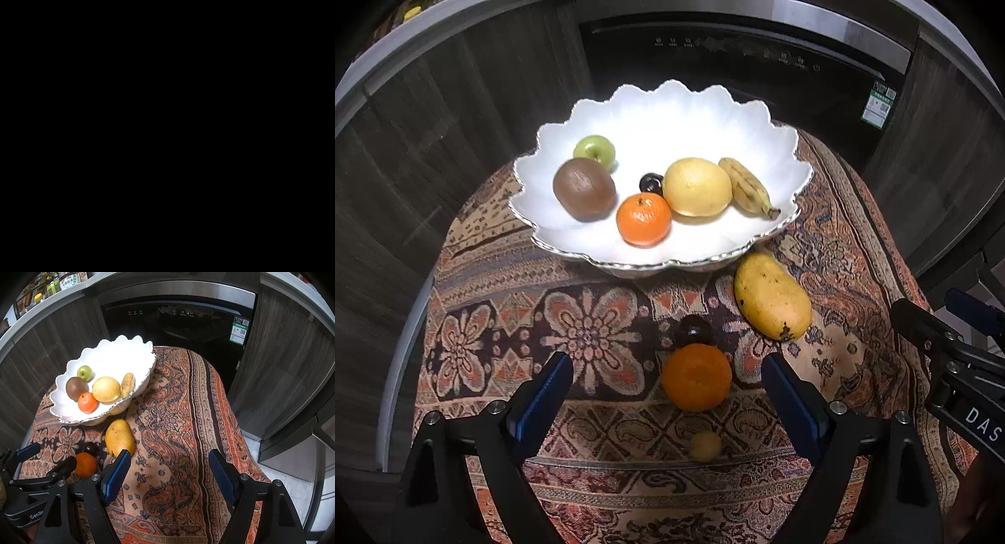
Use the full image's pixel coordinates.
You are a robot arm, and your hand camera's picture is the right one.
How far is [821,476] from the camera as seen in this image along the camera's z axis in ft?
0.141

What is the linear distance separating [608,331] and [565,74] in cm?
55.3

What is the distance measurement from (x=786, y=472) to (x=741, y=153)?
310 millimetres

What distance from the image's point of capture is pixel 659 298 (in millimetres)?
210

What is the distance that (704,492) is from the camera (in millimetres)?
138

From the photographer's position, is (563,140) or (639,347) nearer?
(639,347)

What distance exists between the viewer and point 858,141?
1.010 feet

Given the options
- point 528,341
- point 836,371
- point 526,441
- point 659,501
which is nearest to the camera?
point 526,441

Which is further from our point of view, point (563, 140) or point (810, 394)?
point (563, 140)

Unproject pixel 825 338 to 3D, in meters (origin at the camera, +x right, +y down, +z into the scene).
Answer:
(0.132, 0.045, 0.183)

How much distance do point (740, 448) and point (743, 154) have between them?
284 mm

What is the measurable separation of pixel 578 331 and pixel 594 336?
0.015 meters

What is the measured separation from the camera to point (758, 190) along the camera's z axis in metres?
0.196

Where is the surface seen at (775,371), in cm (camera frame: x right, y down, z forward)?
(4.5, 3.6, 9.5)

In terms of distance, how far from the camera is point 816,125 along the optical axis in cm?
33.4

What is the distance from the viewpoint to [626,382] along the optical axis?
18.2 cm

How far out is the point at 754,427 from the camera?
15.8cm
